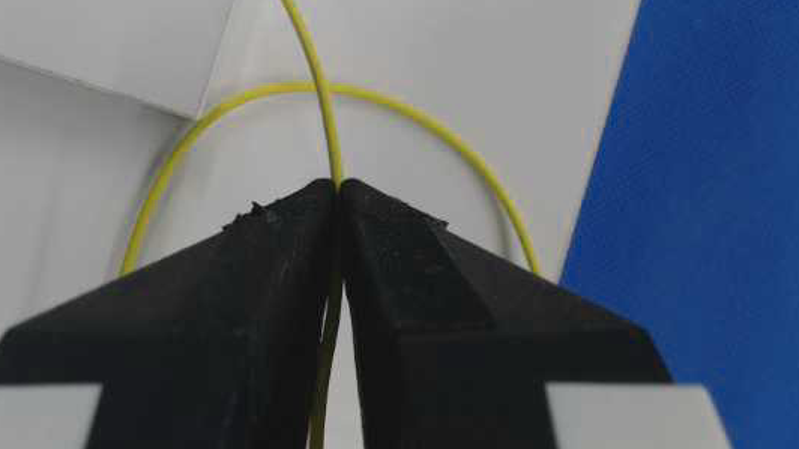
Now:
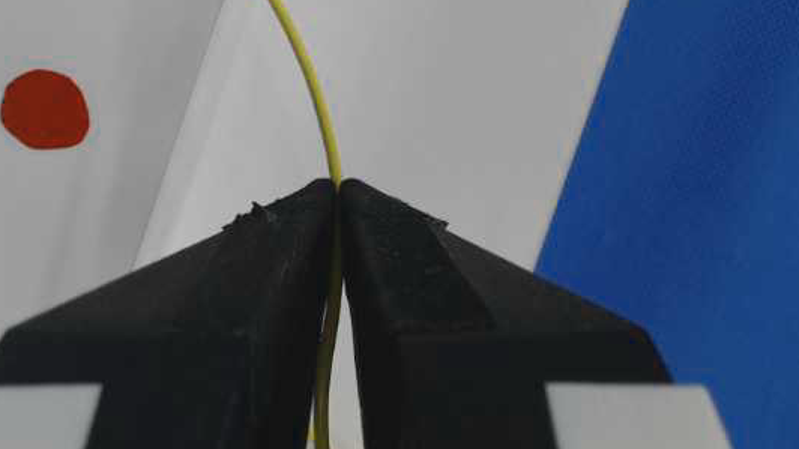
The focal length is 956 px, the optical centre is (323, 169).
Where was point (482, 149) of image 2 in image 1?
out of view
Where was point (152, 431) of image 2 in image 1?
on the gripper
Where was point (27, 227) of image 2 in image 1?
out of view
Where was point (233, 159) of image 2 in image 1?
out of view
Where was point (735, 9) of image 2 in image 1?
out of view
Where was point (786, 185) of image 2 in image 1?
out of view
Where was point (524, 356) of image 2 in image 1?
on the gripper
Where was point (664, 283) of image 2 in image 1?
[754, 64]
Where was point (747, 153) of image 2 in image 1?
out of view
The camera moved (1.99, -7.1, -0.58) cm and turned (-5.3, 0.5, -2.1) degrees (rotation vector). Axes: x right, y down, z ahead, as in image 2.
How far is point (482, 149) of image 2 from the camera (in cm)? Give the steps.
Match in image 1: out of view, so can't triangulate
Estimated depth: about 21.8 cm
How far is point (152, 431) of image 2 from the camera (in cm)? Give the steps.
Match in image 1: it moves with the camera, so can't triangulate
Estimated depth: about 6.6 cm
